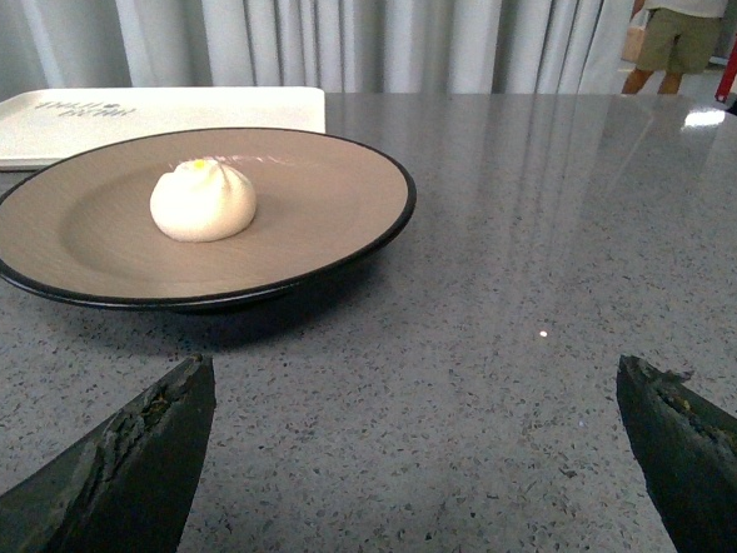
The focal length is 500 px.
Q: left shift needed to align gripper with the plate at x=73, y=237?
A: Yes.
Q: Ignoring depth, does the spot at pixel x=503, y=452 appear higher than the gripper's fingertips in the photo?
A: No.
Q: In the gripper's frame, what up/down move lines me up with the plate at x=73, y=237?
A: Down by 2.0 inches.
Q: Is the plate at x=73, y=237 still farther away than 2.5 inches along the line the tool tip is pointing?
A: Yes.
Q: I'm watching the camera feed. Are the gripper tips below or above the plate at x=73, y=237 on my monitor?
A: Below.
